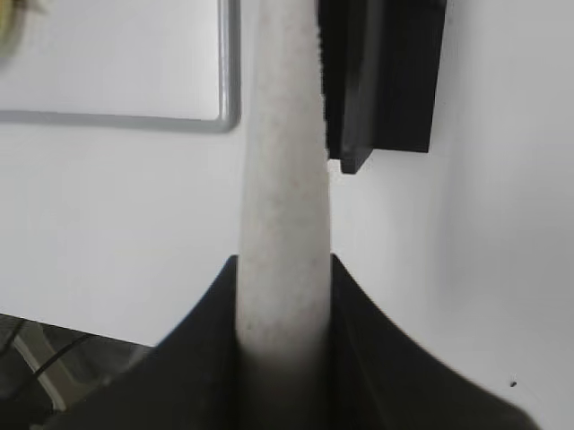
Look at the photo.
Q1. Distance of point column 552, row 258 from the lens, in inches?
A1. The depth is 9.6 inches.

Q2. What's the difference between how far point column 165, row 322 is and how far point column 200, row 57 is from the camera, in inches?
A2. Roughly 2.3 inches farther from the camera.

Q3. Depth reading at point column 154, row 305, in inches?
A3. The camera is 12.7 inches from point column 154, row 305.

Q4. Give me the direct distance from point column 298, row 234 to point column 165, row 322. Measure in inches.
A4. 10.5 inches

Q5. From this vantage point, how far off is point column 104, row 311, in inches?
A5. Depth: 13.2 inches.

